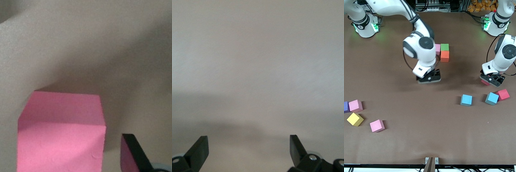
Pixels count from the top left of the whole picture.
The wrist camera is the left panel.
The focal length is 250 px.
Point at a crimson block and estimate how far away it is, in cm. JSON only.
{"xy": [60, 152], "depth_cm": 17.0}
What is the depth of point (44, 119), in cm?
17.1
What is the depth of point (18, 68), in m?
0.222
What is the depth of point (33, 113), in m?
0.180
